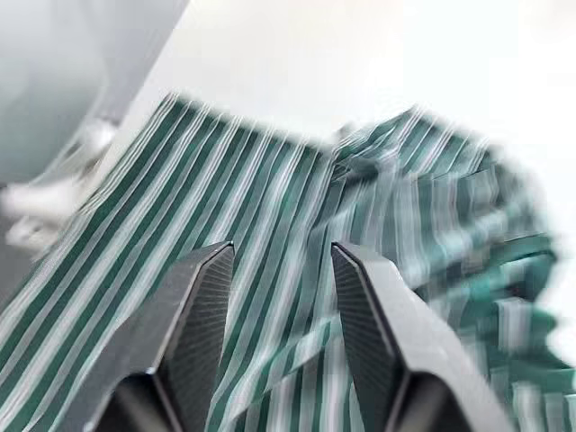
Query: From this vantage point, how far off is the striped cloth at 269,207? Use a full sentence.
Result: In this image, the depth of the striped cloth at 269,207 is roughly 24.5 centimetres.
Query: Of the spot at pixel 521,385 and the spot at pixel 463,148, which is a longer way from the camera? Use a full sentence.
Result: Between the spot at pixel 463,148 and the spot at pixel 521,385, the one that lies farther from the camera is the spot at pixel 463,148.
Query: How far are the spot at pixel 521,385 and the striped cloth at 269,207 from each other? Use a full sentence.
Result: Taking depth into account, the spot at pixel 521,385 and the striped cloth at 269,207 are 23.3 centimetres apart.
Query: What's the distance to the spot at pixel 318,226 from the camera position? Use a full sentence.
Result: Looking through the camera, the spot at pixel 318,226 is about 23.9 centimetres away.
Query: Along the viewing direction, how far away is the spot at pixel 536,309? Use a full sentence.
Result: The range from the camera to the spot at pixel 536,309 is 21.5 centimetres.
